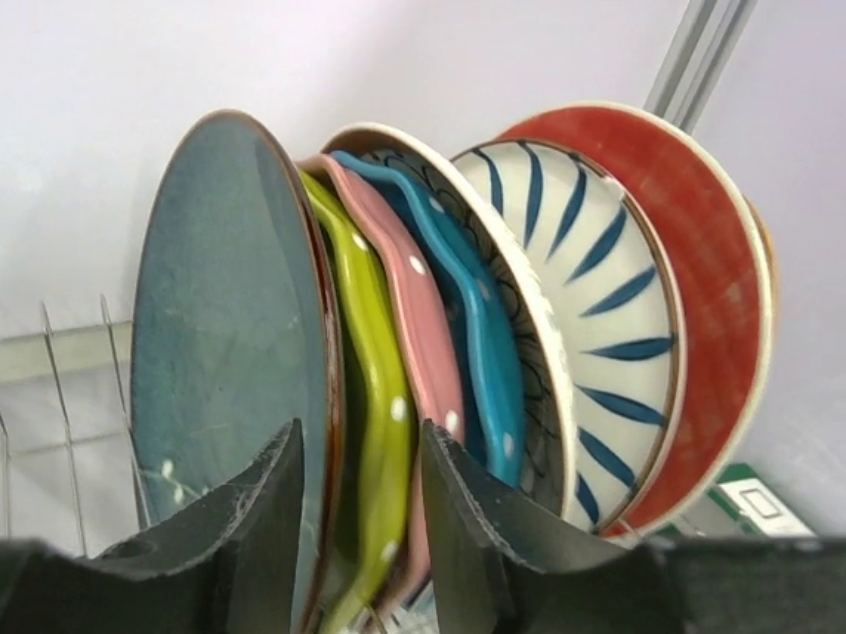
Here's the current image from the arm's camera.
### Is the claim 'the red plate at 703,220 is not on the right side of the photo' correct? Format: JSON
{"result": "no"}

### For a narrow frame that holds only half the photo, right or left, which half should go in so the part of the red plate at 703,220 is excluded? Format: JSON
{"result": "left"}

